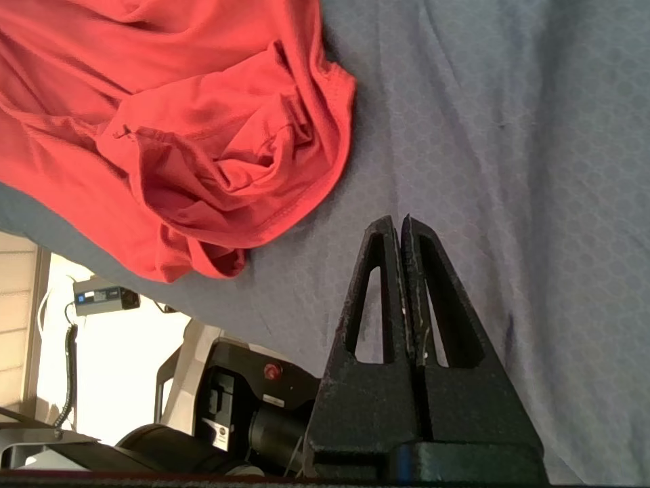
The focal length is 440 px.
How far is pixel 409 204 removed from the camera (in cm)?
22.4

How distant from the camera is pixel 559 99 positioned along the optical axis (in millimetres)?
191

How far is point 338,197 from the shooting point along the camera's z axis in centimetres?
25.2

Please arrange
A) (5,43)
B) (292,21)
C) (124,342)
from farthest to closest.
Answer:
(124,342) > (5,43) > (292,21)

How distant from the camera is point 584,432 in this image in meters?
0.196

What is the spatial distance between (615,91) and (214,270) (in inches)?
9.33

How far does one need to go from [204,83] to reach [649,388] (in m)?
0.288

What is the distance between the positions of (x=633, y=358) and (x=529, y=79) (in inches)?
5.33

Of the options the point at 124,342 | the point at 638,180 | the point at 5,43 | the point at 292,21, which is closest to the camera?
the point at 638,180

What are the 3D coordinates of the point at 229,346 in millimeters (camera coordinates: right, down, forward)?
(-156, 171, 737)

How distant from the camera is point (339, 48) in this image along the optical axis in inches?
9.62

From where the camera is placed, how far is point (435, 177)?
0.217m

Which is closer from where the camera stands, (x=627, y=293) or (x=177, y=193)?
(x=627, y=293)

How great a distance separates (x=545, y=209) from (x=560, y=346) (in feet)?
0.216

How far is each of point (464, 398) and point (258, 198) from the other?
0.202m

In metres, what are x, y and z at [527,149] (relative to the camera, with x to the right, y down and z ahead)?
(0.096, -0.045, 0.197)

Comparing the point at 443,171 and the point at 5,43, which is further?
the point at 5,43

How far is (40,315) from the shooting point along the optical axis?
1.375m

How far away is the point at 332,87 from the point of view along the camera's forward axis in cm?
23.1

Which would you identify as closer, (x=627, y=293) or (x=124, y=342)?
(x=627, y=293)

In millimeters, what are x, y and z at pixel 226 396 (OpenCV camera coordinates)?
(-169, 266, 773)

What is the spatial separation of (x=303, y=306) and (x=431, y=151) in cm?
12.6

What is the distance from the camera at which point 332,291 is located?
0.264 metres
